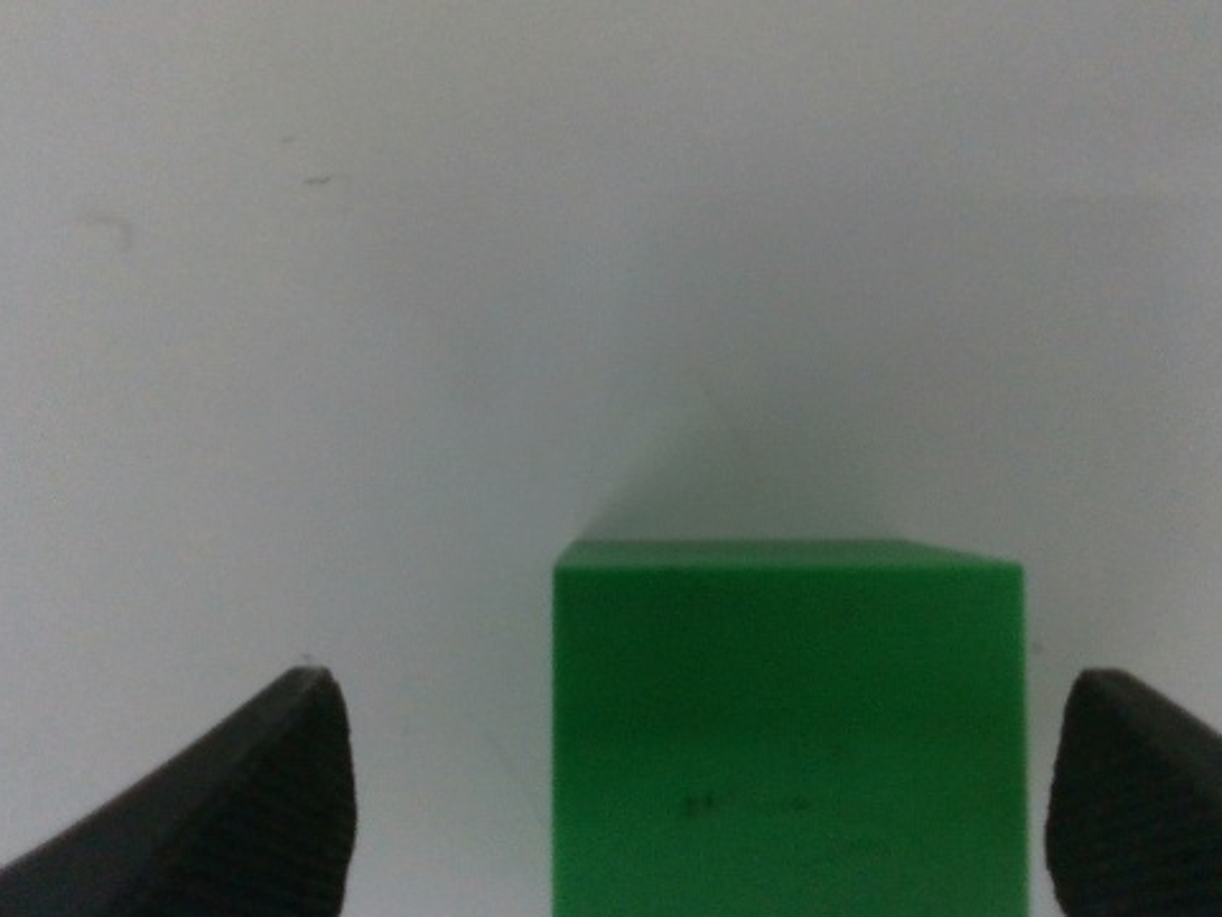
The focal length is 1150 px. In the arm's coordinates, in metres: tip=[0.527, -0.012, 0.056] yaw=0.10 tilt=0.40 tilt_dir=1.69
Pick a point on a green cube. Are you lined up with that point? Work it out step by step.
Green cube: at (790, 727)
Going straight down, the gripper lands at: (703, 760)
Offset right in the picture ≈ 0.009 m
Offset up in the picture ≈ 0.003 m
Picture right, in the arm's axes = (cos(yaw), sin(yaw)) = (cos(0.10), sin(0.10)) = (0.995, 0.100)
Picture up, in the arm's axes = (-sin(yaw), cos(yaw)) = (-0.100, 0.995)
Move = offset right · picture right + offset up · picture up = 0.009 · (0.995, 0.100) + 0.003 · (-0.100, 0.995) = (0.009, 0.004) m
Goal = tip + move = (0.527, -0.012) + (0.009, 0.004) = (0.536, -0.008) m
Distance to move = √(0.009² + 0.004²) = 0.010 m
Lined up (within 0.02 m)? 0.010 < 0.02, so yes
